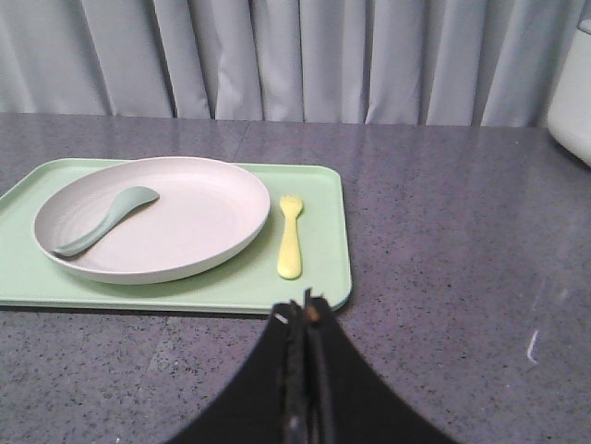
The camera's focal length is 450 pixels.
The spot at pixel (343, 304) appears at a camera distance of 14 inches.
The spot at pixel (244, 268) appears at a camera distance of 16 inches.
The spot at pixel (530, 144) appears at a camera distance of 27 inches.
The spot at pixel (530, 130) appears at a camera distance of 29 inches.
The spot at pixel (281, 242) appears at a camera distance of 18 inches.
The spot at pixel (20, 360) appears at a camera distance of 13 inches.
